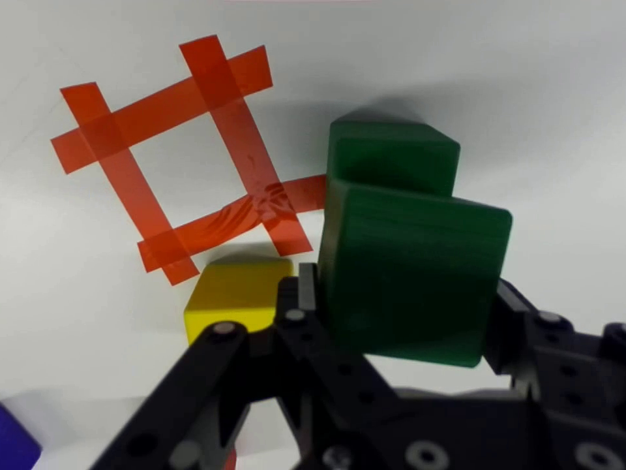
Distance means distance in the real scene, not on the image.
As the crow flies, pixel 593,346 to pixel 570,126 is 0.141 m.
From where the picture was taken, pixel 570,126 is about 0.222 m away.
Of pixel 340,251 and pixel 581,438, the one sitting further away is pixel 340,251.
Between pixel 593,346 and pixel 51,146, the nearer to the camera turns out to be pixel 593,346.
